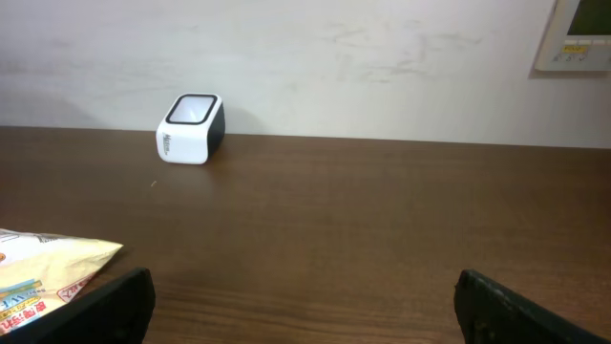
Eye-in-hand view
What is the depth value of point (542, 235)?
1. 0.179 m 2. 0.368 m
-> 2
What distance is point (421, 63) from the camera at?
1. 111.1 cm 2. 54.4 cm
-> 2
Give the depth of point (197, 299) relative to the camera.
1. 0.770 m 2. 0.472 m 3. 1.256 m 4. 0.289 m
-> 4
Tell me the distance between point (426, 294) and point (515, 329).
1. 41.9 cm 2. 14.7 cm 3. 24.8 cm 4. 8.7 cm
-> 3
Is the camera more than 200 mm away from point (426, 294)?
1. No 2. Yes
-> 2
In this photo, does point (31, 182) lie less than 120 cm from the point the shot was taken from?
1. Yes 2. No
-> 1
